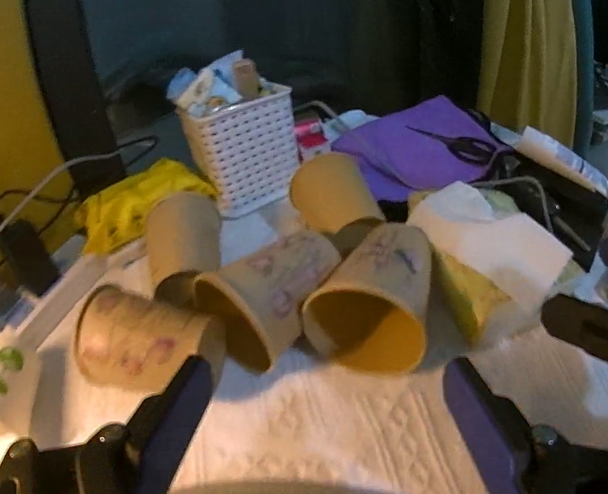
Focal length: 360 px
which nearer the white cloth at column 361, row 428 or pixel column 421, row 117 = white cloth at column 361, row 428
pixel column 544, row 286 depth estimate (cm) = 17.5
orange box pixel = No orange box visible.
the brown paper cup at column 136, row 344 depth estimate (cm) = 17.9
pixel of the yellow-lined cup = column 370, row 309
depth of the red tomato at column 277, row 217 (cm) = Red tomato not found.
